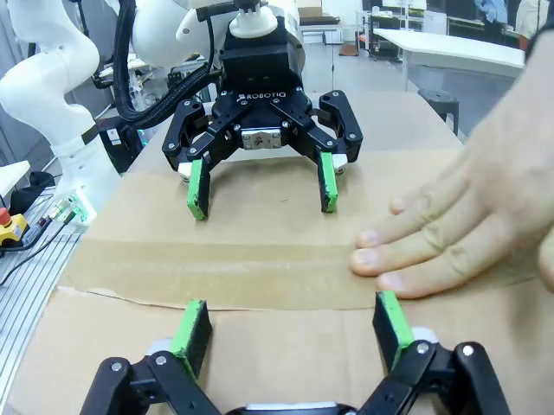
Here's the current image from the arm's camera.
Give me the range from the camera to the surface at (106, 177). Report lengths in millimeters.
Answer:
600 mm
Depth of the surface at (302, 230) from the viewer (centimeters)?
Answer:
20.8 cm
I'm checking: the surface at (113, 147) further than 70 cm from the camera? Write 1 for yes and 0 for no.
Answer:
1
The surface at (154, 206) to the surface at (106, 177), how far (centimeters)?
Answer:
47.2 cm
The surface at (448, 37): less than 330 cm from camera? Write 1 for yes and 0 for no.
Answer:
1
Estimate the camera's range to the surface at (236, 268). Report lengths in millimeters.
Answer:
188 mm
